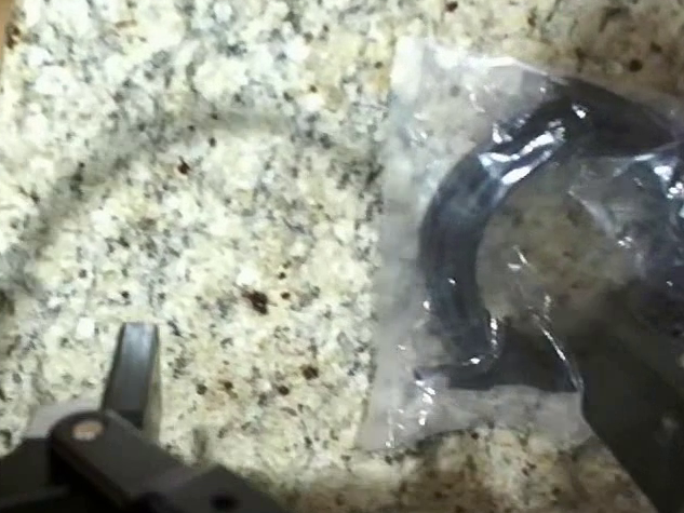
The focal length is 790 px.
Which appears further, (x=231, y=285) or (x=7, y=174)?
(x=231, y=285)

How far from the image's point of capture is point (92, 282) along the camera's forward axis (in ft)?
1.08

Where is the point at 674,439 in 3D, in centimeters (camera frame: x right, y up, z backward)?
(5.4, -3.0, -13.9)

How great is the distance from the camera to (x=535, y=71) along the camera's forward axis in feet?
1.11

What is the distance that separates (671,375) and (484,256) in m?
0.21

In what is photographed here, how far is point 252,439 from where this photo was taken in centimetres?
36.2

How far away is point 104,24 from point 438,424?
0.754ft

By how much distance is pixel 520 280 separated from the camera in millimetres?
362

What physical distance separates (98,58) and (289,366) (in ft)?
0.51

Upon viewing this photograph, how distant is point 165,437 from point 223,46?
0.17 meters

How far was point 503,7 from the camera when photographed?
1.091 ft

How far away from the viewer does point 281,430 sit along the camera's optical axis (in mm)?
363

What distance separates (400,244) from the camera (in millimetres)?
349

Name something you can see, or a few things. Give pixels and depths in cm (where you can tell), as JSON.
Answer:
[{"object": "clear packet", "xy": [576, 210]}, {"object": "black coil", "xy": [452, 242], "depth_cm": 34.9}]

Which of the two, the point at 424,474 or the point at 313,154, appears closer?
the point at 313,154

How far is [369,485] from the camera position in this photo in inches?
14.90

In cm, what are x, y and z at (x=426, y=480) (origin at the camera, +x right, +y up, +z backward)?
(3.9, -10.6, -38.3)

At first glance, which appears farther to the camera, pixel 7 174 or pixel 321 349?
pixel 321 349
